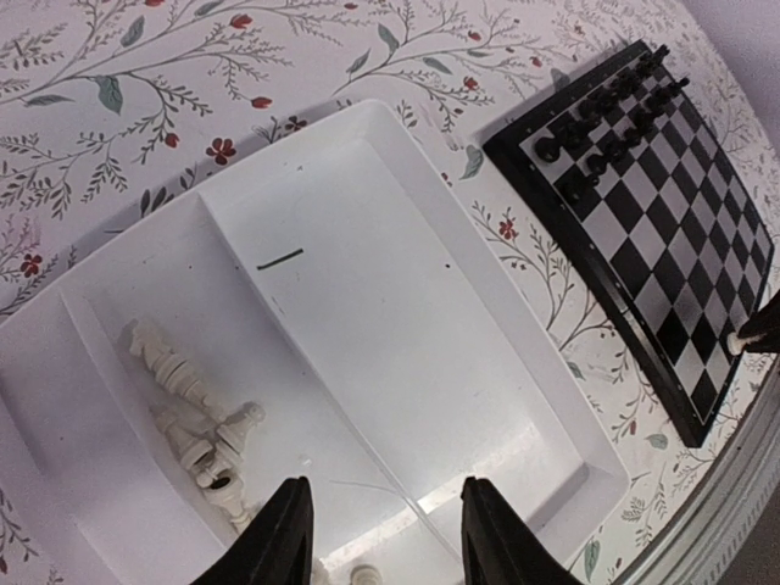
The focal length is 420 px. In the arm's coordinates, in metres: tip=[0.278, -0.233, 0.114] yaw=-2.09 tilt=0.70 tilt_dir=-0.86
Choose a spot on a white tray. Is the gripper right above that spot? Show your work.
White tray: pixel (427, 380)
Going straight down, the gripper lands at: (329, 436)
Error right in the image ≈ 0.051 m
Error up in the image ≈ 0.028 m
Image right, in the arm's axes = (cos(yaw), sin(yaw)) = (cos(-2.09), sin(-2.09)) = (-0.496, -0.868)
Image up, in the arm's axes = (-sin(yaw), cos(yaw)) = (0.868, -0.496)
Move = error right * image right + error up * image up = 0.051 * (-0.496, -0.868) + 0.028 * (0.868, -0.496) = (-0.001, -0.058) m
New position = tip + move = (0.278, -0.233) + (-0.001, -0.058) = (0.277, -0.291) m
Length of the move = sqrt((-0.001)^2 + (-0.058)^2) = 0.058 m
Lined up (within 0.02 m)? 0.058 >= 0.02, so no
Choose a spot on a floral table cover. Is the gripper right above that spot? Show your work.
Floral table cover: pixel (131, 98)
Going straight down, the gripper lands at: (329, 436)
Error right in the image ≈ -0.132 m
Error up in the image ≈ 0.186 m
Image right, in the arm's axes = (cos(yaw), sin(yaw)) = (cos(-2.09), sin(-2.09)) = (-0.496, -0.868)
Image up, in the arm's axes = (-sin(yaw), cos(yaw)) = (0.868, -0.496)
Move = error right * image right + error up * image up = -0.132 * (-0.496, -0.868) + 0.186 * (0.868, -0.496) = (0.227, 0.022) m
New position = tip + move = (0.278, -0.233) + (0.227, 0.022) = (0.505, -0.211) m
Length of the move = sqrt(0.227^2 + 0.022^2) = 0.228 m
Lined up (within 0.02 m)? 0.228 >= 0.02, so no
